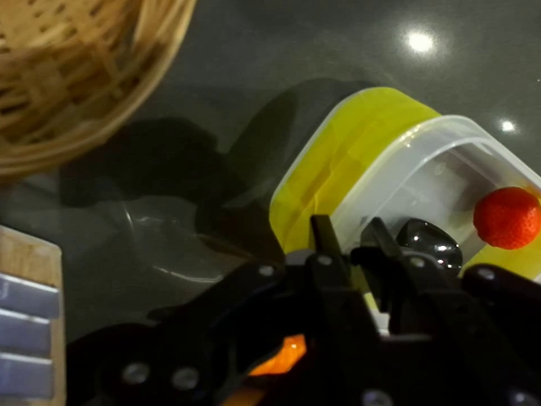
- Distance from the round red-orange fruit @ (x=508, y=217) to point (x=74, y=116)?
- 21.6 centimeters.
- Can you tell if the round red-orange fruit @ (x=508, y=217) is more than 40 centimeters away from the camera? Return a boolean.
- False
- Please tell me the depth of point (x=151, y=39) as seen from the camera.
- 9.8 centimeters.
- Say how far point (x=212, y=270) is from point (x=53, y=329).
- 10.9 centimeters.
